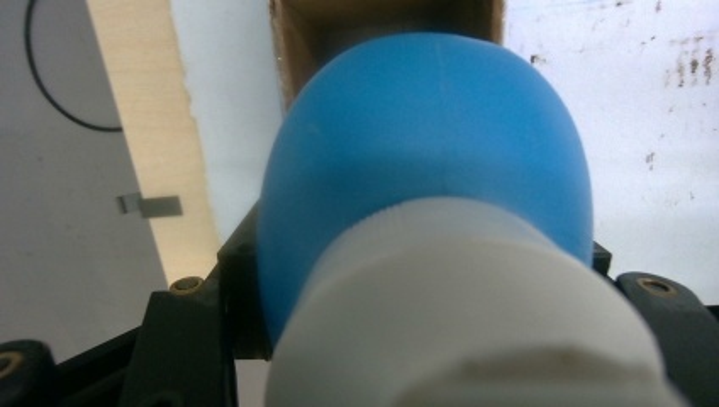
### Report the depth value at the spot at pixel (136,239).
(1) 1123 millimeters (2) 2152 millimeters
1

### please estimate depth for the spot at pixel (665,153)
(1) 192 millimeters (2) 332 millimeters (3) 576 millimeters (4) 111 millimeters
2

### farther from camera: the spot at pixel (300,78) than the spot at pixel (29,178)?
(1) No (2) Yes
1

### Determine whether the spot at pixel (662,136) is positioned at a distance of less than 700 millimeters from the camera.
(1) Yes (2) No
1

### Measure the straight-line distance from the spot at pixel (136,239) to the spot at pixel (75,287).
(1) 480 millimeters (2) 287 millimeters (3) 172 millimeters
2

